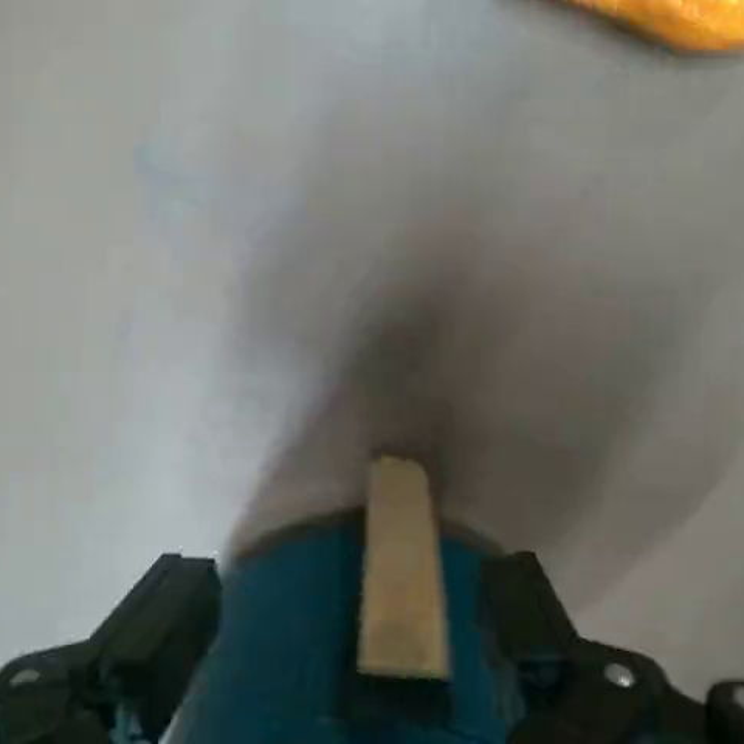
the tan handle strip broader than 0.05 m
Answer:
No
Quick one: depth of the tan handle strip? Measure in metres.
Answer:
I'd say 0.268 m.
